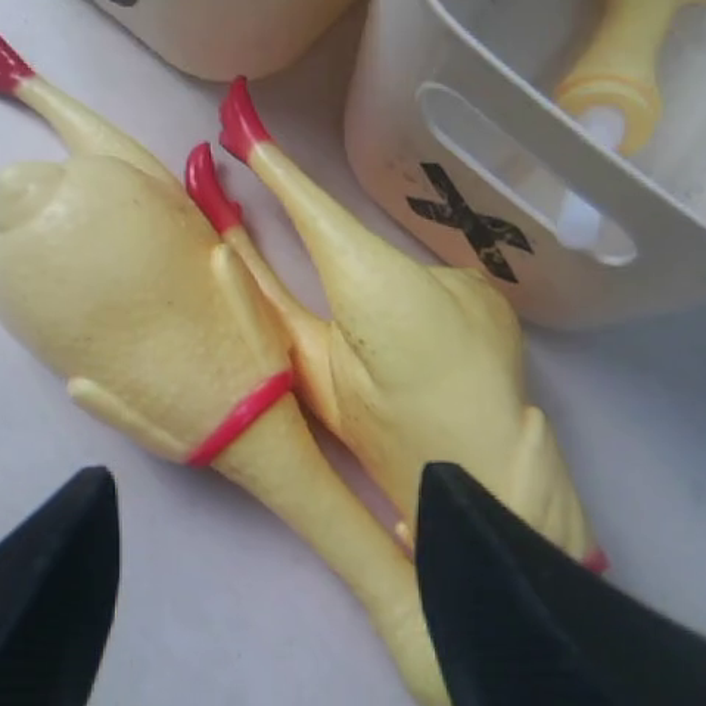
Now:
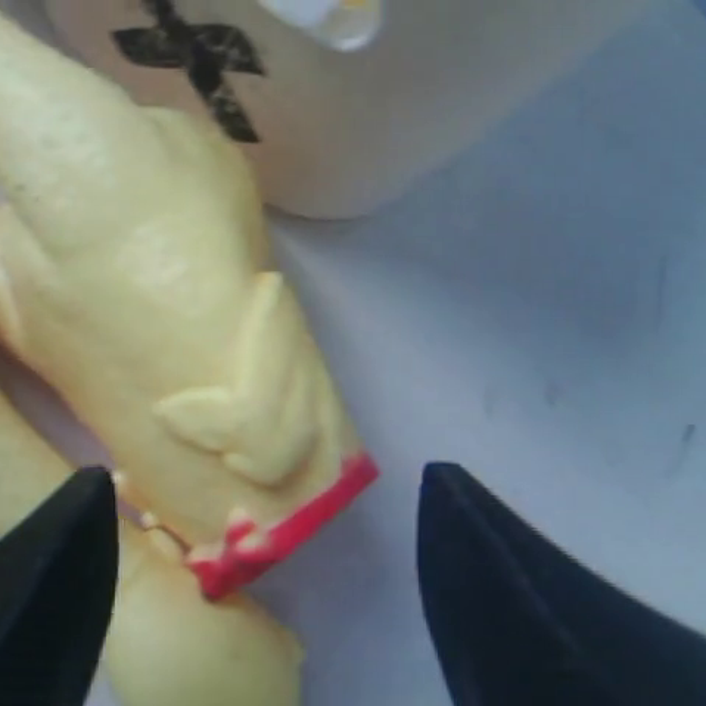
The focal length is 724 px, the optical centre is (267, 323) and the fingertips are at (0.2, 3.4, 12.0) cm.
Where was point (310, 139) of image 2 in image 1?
[561, 291]
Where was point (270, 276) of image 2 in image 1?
[534, 412]
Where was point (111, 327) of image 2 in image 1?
[417, 440]
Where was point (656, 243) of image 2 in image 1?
out of view
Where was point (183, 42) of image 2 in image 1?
[466, 218]
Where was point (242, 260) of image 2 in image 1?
[514, 403]
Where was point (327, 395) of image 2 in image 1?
[575, 510]
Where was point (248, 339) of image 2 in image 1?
[520, 466]
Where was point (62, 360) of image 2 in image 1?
[372, 446]
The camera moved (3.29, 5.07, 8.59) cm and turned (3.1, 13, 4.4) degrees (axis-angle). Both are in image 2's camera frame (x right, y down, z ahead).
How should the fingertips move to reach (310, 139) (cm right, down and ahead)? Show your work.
Same point in image 1: (561, 291)
Lens distortion: small
Without the rotation = (561, 291) rotated by (-3.1, -13, -4.4) degrees = (381, 316)
Disparity in y = 316 − 139 = 177 px
Pixels from centre = 316 − 323 = -7 px
Depth = (focal length × move down − pixels from centre × move ahead) / disparity = (724 × 5.07 − (-7) × 8.59) / 177 = (3670.68 − (-60.13)) / 177 = 3730.81 / 177 = 21.1 cm
Right of the camera = (x − centre x) × depth / focal length = (310 − 267) × 21.1 / 724 = 1.3 cm
Down from the camera = (y − centre y) × depth / focal length = (139 − 323) × 21.1 / 724 = -5.4 cm
From the fingertips = (right, down, depth) − fingertips = (1.3, -5.4, 21.1) − (0.2, 3.4, 12.0) = (1.1, -8.8, 9.1) cm
Between the fingers? no
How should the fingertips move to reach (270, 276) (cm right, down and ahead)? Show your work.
Same point in image 1: (534, 412)
Lens distortion: small
Without the rotation = (534, 412) rotated by (-3.1, -13, -4.4) degrees = (367, 432)
Disparity in y = 432 − 276 = 156 px
Pixels from centre = 432 − 323 = 109 px
Depth = (focal length × move down − pixels from centre × move ahead) / disparity = (724 × 5.07 − 109 × 8.59) / 156 = (3670.68 − 936.31) / 156 = 2734.37 / 156 = 17.5 cm
Right of the camera = (x − centre x) × depth / focal length = (270 − 267) × 17.5 / 724 = 0.1 cm
Down from the camera = (y − centre y) × depth / focal length = (276 − 323) × 17.5 / 724 = -1.1 cm
From the fingertips = (right, down, depth) − fingertips = (0.1, -1.1, 17.5) − (0.2, 3.4, 12.0) = (-0.1, -4.5, 5.5) cm
Between the fingers? no
